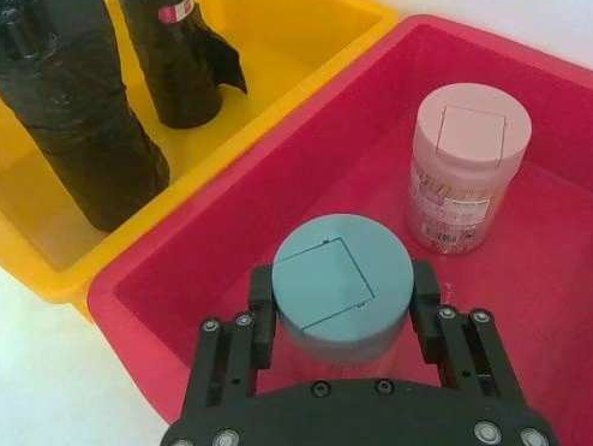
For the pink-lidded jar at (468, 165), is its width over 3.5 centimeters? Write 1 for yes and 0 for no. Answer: 1
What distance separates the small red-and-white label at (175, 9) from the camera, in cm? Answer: 25.7
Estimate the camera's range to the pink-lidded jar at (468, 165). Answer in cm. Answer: 19.7
